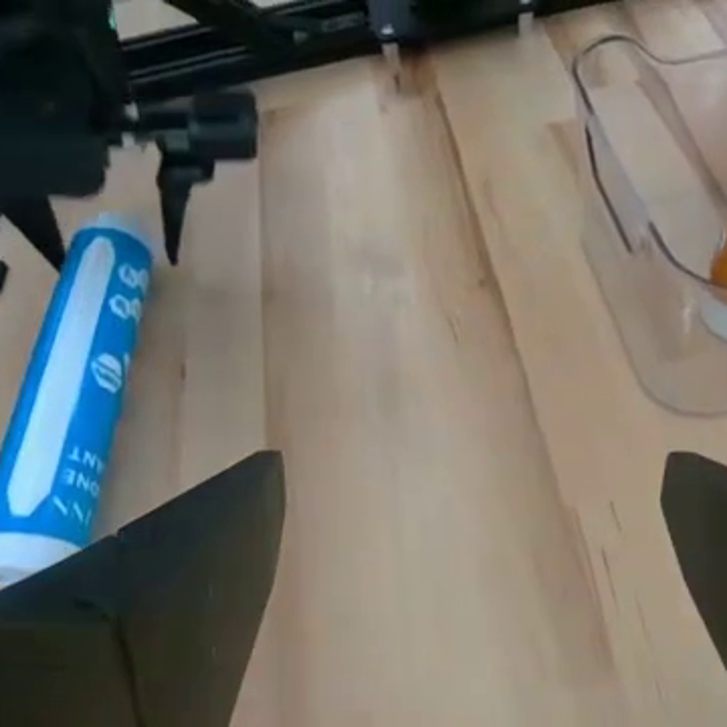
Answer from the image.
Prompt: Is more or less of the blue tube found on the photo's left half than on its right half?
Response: more

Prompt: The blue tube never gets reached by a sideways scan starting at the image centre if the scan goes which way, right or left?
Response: right

